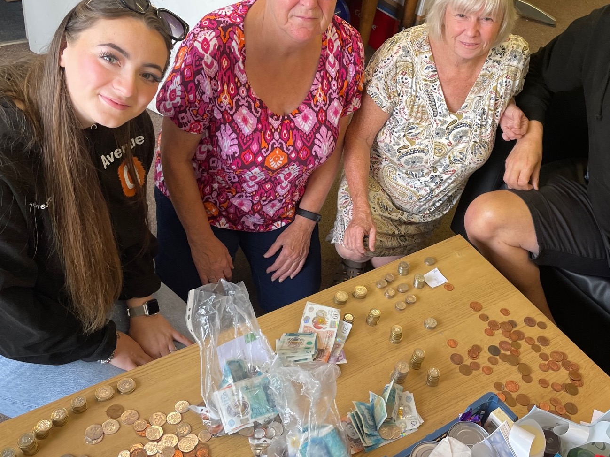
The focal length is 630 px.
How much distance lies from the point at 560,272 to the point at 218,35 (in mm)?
1281

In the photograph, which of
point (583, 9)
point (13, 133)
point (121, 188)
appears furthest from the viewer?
point (583, 9)

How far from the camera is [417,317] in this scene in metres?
1.45

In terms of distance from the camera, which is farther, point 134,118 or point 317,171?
point 317,171

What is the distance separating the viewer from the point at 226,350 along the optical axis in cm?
130

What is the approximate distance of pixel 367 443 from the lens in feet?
3.84

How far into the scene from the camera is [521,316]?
4.88ft

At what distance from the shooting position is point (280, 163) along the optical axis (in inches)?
68.0

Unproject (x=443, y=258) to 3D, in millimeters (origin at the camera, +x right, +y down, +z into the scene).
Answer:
(364, 79, 1616)

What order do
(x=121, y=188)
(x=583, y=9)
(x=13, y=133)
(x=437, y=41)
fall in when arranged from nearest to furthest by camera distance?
(x=13, y=133) → (x=121, y=188) → (x=437, y=41) → (x=583, y=9)

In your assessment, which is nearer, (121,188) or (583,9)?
(121,188)

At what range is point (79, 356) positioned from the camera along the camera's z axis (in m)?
1.35

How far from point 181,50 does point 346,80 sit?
48cm

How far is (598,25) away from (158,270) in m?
1.59

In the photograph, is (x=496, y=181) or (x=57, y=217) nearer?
(x=57, y=217)

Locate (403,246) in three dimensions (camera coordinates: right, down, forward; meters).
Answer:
(0.34, 0.06, 2.12)

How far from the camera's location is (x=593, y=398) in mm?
1321

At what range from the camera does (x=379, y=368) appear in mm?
1327

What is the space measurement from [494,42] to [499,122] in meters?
0.29

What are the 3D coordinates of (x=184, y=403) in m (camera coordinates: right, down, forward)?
(-0.23, 0.34, 1.23)

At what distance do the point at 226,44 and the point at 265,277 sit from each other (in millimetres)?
741

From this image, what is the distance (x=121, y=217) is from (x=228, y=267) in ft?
1.50

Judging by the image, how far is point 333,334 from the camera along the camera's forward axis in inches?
53.7
